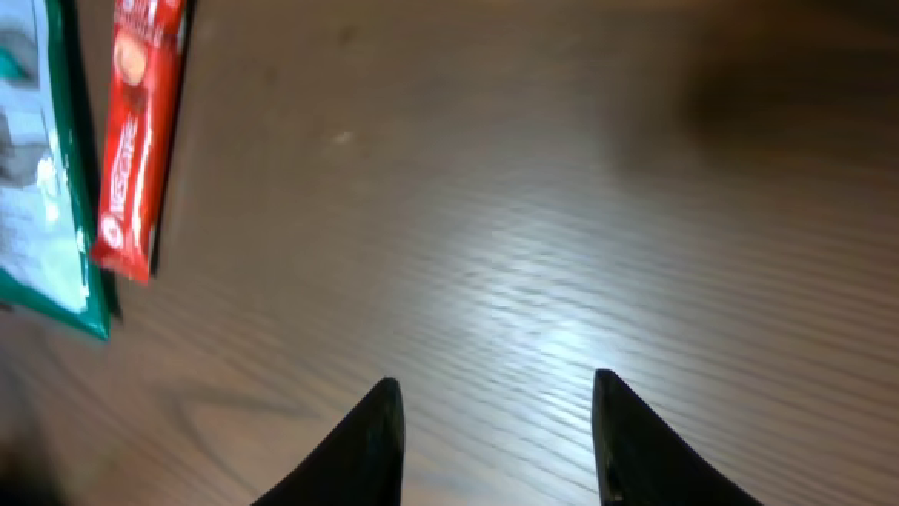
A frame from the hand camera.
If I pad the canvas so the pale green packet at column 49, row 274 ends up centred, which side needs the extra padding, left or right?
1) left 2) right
1
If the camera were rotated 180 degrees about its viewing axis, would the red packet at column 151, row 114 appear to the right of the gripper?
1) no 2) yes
2
